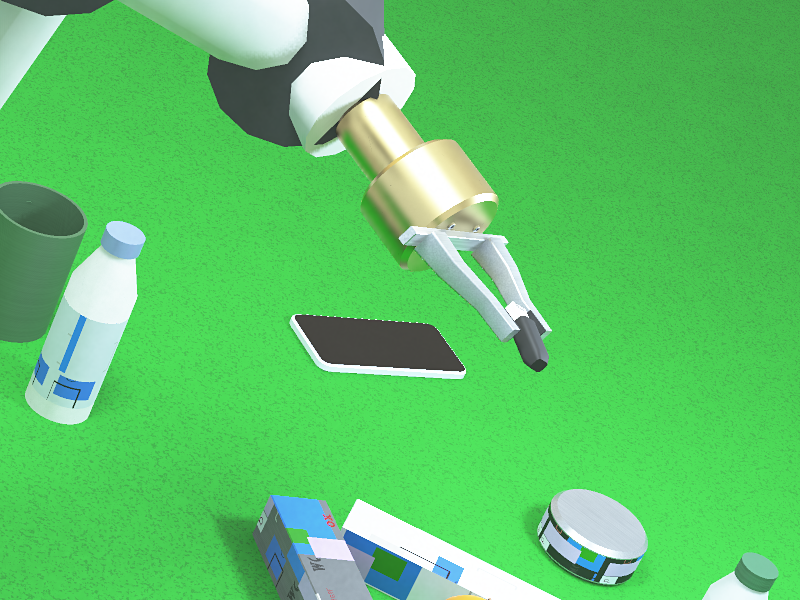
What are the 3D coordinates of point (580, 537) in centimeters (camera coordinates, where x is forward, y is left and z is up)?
(200.2, -14.1, -18.6)

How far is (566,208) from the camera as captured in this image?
2583mm

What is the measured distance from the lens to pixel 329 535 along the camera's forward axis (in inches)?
73.14

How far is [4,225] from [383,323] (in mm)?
410

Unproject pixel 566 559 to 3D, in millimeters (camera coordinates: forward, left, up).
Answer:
(2010, -131, -204)

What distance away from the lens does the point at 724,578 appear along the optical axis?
1.907 meters

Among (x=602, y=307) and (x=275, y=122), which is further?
(x=602, y=307)

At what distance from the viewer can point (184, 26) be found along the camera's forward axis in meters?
1.467

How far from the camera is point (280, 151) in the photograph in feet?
7.996

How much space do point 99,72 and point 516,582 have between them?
2.522 feet

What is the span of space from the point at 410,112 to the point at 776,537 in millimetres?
667

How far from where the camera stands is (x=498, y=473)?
2.102 meters

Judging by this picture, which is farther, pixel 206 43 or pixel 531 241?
pixel 531 241

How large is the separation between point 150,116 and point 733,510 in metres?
0.657

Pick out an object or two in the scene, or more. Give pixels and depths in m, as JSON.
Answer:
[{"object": "plug", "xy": [528, 339], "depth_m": 1.499}, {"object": "can", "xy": [592, 537], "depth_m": 2.007}]

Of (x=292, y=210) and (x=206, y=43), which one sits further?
(x=292, y=210)

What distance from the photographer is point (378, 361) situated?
7.088 ft

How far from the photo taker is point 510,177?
2.592 meters
